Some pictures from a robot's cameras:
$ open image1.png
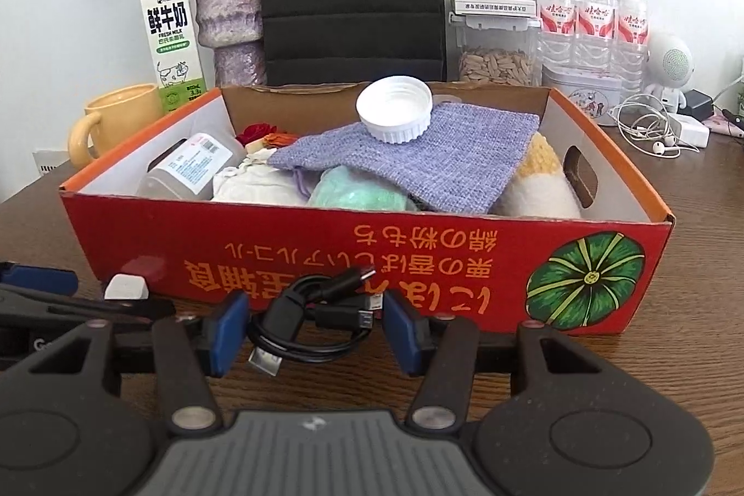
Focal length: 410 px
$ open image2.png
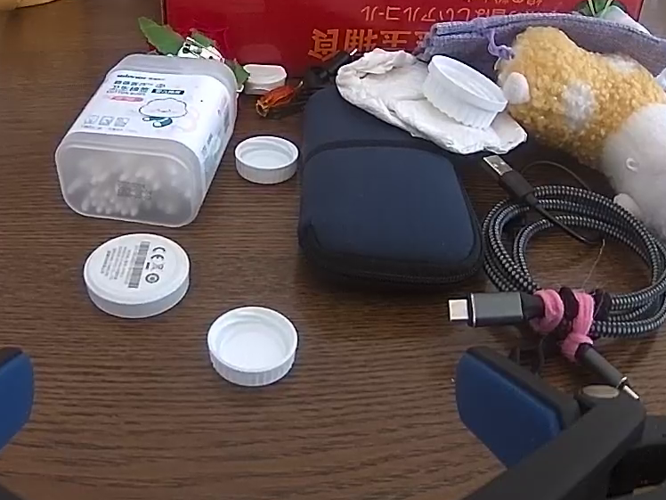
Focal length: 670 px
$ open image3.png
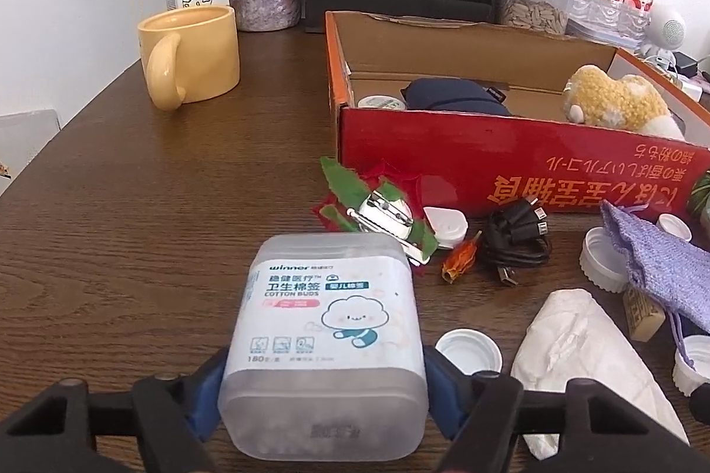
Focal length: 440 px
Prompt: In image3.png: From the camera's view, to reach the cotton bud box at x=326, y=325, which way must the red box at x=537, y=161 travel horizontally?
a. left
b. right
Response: a

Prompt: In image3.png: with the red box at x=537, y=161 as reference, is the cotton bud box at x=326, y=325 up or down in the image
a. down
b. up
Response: a

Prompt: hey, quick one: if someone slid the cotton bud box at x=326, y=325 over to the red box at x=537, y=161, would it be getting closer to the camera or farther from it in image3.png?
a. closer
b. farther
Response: b

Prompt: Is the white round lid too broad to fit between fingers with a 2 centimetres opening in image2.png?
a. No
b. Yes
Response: b

